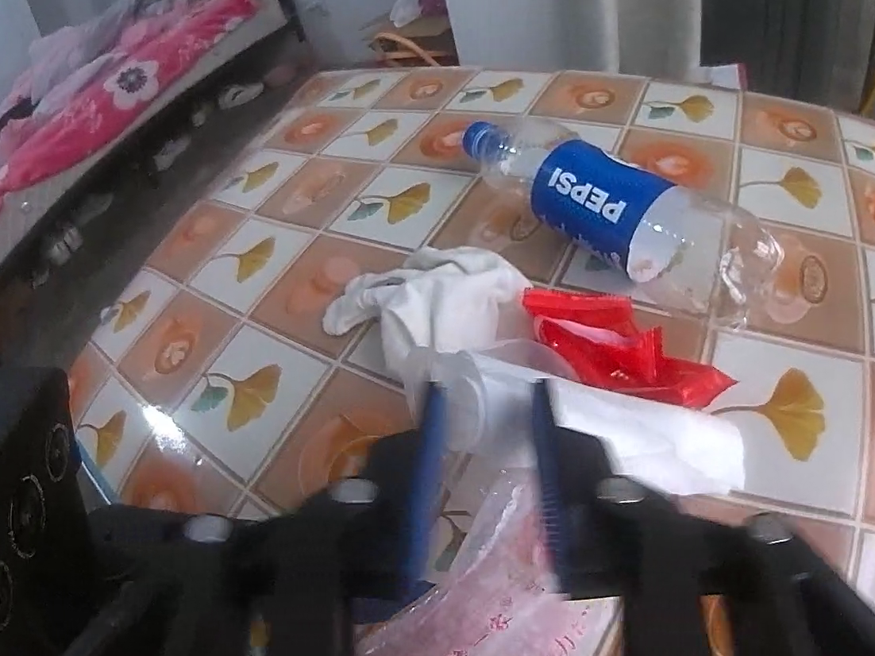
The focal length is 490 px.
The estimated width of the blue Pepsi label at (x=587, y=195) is five centimetres.
